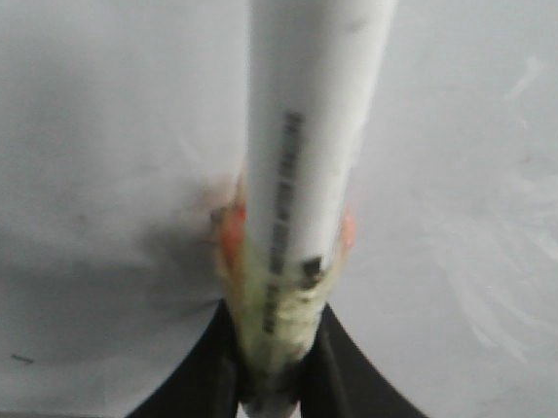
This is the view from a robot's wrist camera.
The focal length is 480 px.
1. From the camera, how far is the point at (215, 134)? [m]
The point at (215, 134) sits about 0.078 m away.
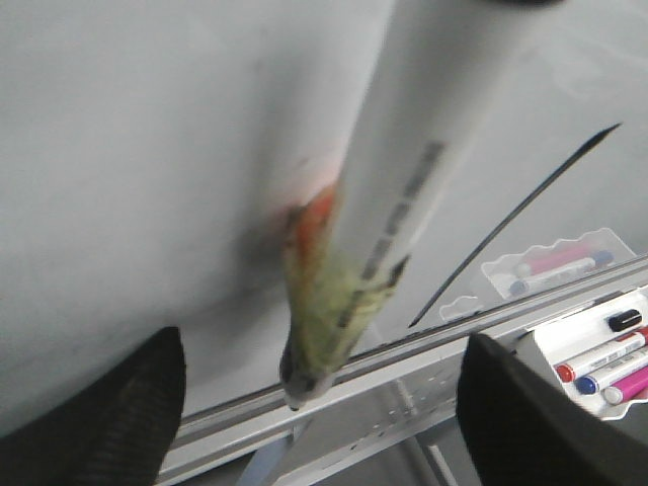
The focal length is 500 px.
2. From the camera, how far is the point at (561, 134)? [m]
The point at (561, 134) sits about 0.123 m away.
